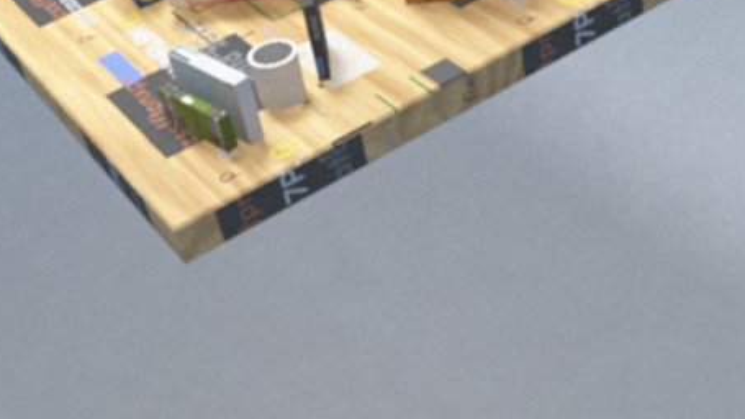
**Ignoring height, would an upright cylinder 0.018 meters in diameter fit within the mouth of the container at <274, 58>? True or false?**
True

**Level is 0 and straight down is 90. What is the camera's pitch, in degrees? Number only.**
39

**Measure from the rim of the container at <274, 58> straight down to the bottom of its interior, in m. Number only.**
0.033

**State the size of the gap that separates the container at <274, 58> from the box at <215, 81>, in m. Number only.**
0.021

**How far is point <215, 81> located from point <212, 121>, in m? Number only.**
0.026

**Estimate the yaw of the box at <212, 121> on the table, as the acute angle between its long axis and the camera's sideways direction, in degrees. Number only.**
46

